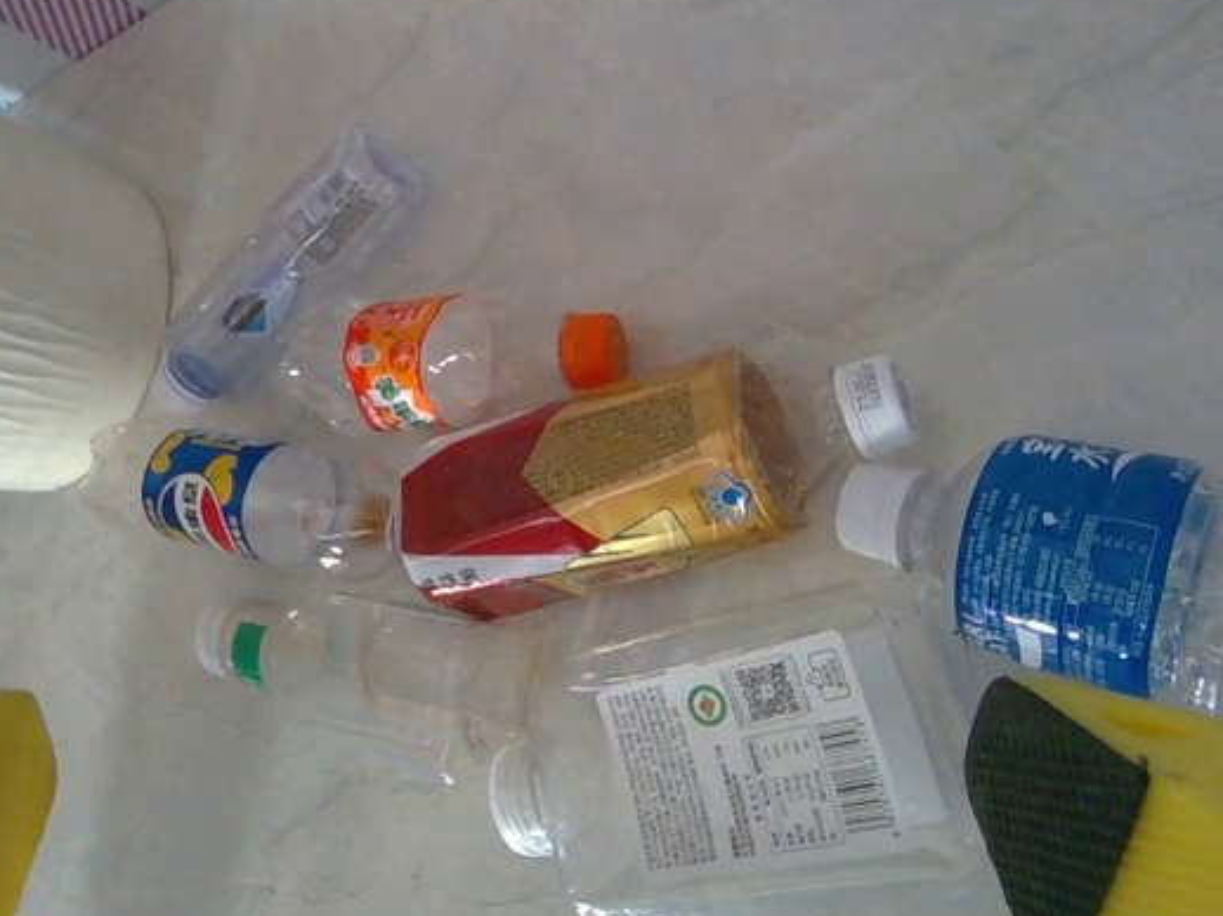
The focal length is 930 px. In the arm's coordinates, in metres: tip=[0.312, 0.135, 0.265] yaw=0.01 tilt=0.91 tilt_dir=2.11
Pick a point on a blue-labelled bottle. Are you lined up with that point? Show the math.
Blue-labelled bottle: at (1075, 555)
Spot straight below the gripper: (913, 681)
Gap right in the picture ≈ 0.045 m
Gap up in the picture ≈ 0.030 m
Picture right, in the arm's axes = (cos(yaw), sin(yaw)) = (cos(0.01), sin(0.01)) = (1.000, 0.010)
Picture up, in the arm's axes = (-sin(yaw), cos(yaw)) = (-0.010, 1.000)
Move = gap right × picture right + gap up × picture up = 0.045 × (1.000, 0.010) + 0.030 × (-0.010, 1.000) = (0.045, 0.030) m
Goal = tip + move = (0.312, 0.135) + (0.045, 0.030) = (0.357, 0.165) m
Distance to move = √(0.045² + 0.030²) = 0.054 m
Lined up (within 0.02 m)? 0.054 ≥ 0.02, so no
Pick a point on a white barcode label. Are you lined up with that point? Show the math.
White barcode label: at (749, 756)
Spot straight below the gripper: (913, 681)
Gap right in the picture ≈ -0.048 m
Gap up in the picture ≈ -0.022 m
Picture right, in the arm's axes = (cos(yaw), sin(yaw)) = (cos(0.01), sin(0.01)) = (1.000, 0.010)
Picture up, in the arm's axes = (-sin(yaw), cos(yaw)) = (-0.010, 1.000)
Move = gap right × picture right + gap up × picture up = -0.048 × (1.000, 0.010) + (-0.022) × (-0.010, 1.000) = (-0.048, -0.022) m
Goal = tip + move = (0.312, 0.135) + (-0.048, -0.022) = (0.264, 0.113) m
Distance to move = √((-0.048)² + (-0.022)²) = 0.053 m
Lined up (within 0.02 m)? 0.053 ≥ 0.02, so no
